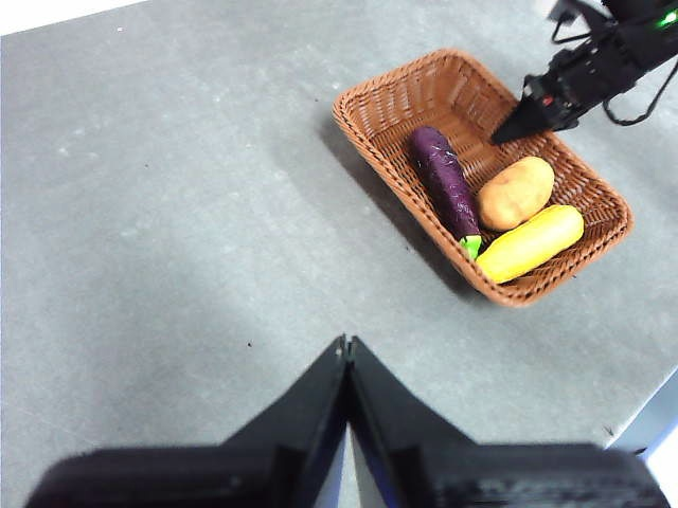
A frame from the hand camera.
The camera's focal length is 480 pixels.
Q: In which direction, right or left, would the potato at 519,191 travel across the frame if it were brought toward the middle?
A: Left.
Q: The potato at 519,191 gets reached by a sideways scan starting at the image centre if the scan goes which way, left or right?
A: Right.
